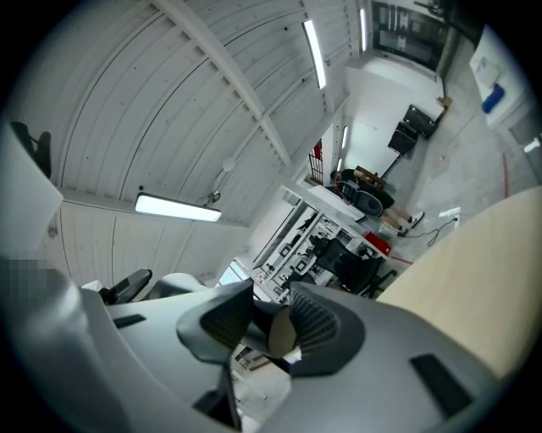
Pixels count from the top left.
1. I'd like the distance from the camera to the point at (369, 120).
2.83 metres
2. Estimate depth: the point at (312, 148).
2.94 metres
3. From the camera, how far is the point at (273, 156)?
2.54 metres
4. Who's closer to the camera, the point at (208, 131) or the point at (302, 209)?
the point at (208, 131)
